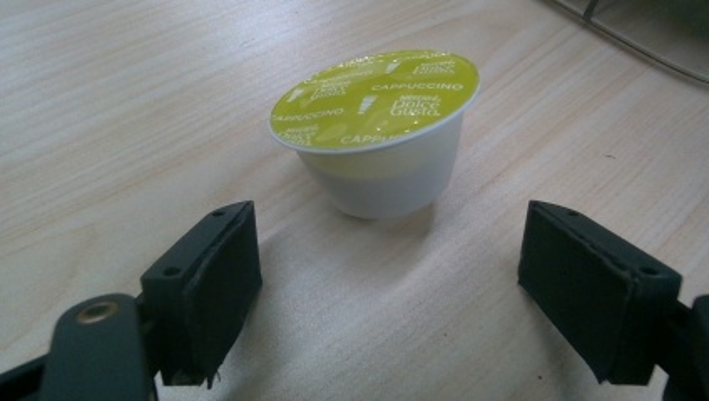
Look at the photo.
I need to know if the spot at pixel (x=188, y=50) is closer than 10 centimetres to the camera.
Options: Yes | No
No
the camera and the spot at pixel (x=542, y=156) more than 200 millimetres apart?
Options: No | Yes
No
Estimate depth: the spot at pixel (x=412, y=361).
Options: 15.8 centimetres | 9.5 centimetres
9.5 centimetres
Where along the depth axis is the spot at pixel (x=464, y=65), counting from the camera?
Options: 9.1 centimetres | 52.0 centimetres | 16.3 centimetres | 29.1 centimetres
9.1 centimetres
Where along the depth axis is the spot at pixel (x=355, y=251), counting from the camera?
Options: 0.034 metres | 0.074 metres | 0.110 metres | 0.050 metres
0.110 metres
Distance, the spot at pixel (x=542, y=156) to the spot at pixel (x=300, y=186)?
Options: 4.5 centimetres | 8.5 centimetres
8.5 centimetres
